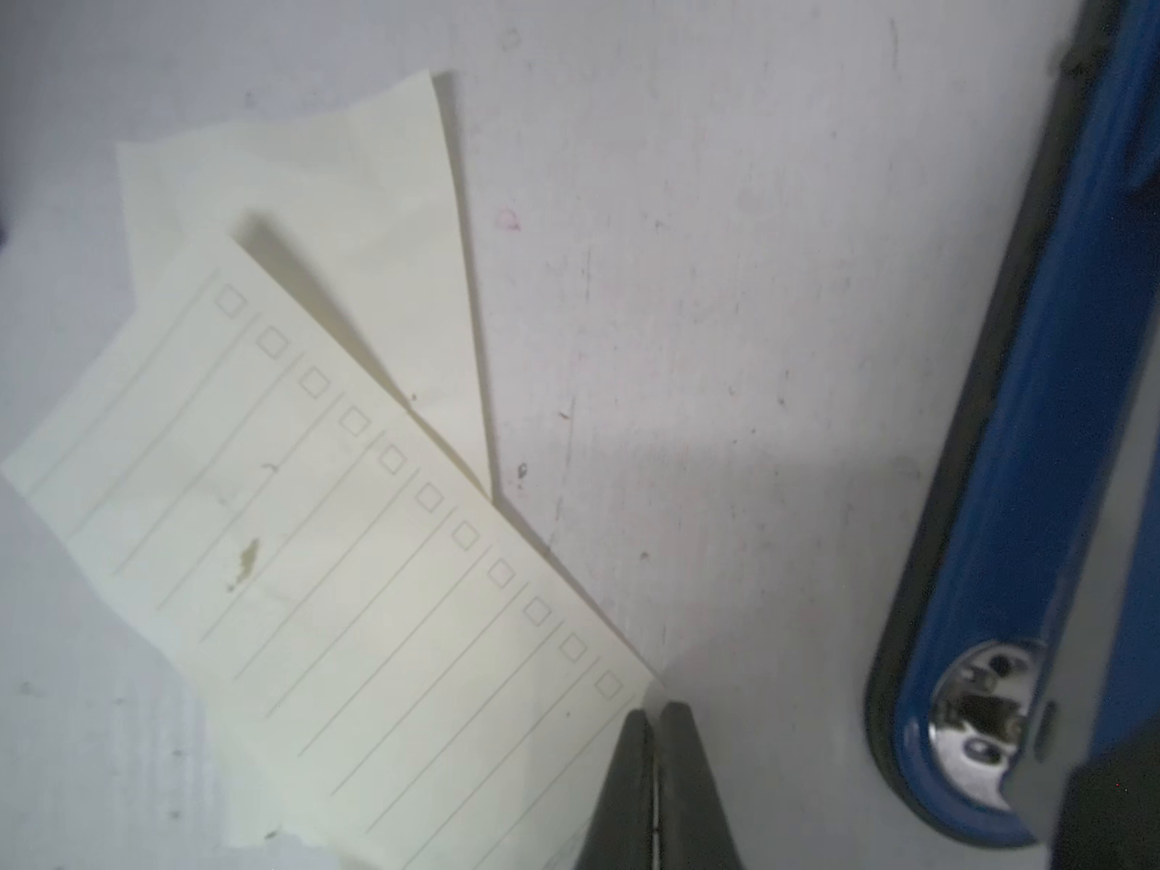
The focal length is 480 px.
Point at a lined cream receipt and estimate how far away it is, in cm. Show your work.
Pixel: (425, 686)
Edge pixels: (211, 706), (461, 472)
Apparent size = sqrt((461 - 211)^2 + (706 - 472)^2) = 342 px
Real size ≈ 6.8 cm
Distance = focal length * real size / apparent size = 480 * 6.8 / 342 = 9.5 cm
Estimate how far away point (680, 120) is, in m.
0.09
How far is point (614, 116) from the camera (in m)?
0.10
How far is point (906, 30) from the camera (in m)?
0.09
